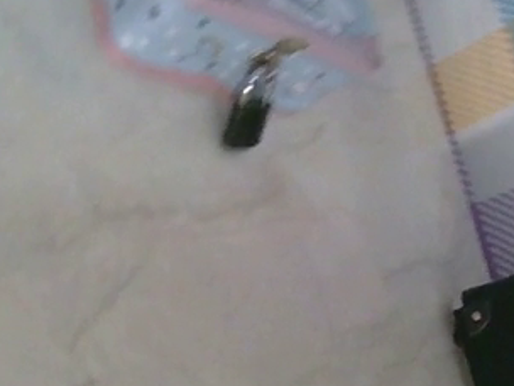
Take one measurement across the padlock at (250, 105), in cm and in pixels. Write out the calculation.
Physical size: about 7.1 cm
Edge pixels: (229, 150), (284, 39)
Size in the image = sqrt((284 - 229)^2 + (150 - 39)^2) = 124 px
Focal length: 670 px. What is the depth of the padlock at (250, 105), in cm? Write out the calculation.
Depth = focal length * physical size / size in the image = 670 * 7.1 / 124 = 38.4 cm
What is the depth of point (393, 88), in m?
0.629
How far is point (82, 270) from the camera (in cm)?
29.7
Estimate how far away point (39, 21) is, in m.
0.324
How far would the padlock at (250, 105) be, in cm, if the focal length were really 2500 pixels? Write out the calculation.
Depth = focal length * physical size / size in the image = 2500 * 7.1 / 124 = 143.1 cm
